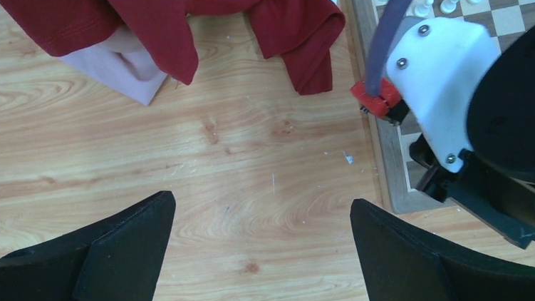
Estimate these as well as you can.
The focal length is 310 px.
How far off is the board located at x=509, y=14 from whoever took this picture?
roughly 33.5cm
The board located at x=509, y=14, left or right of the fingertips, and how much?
right: 26.8cm
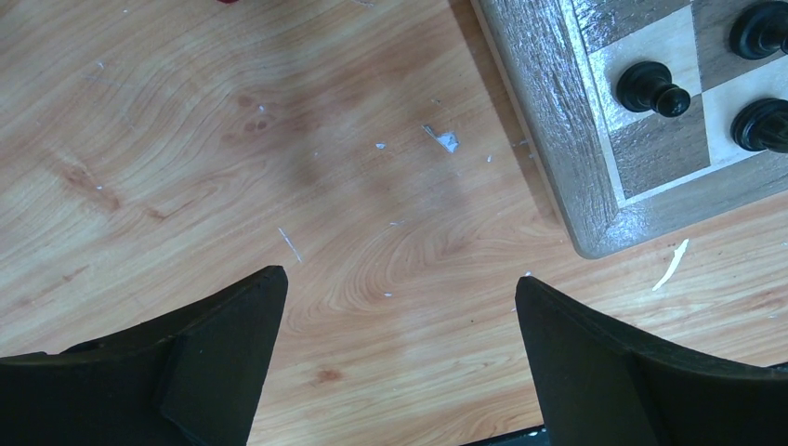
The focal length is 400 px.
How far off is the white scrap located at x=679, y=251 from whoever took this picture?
roughly 20.0cm
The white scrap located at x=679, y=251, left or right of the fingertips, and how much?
right: 14.0cm
